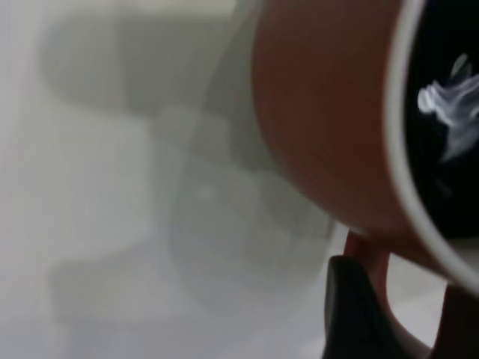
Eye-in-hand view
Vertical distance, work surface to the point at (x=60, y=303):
0 cm
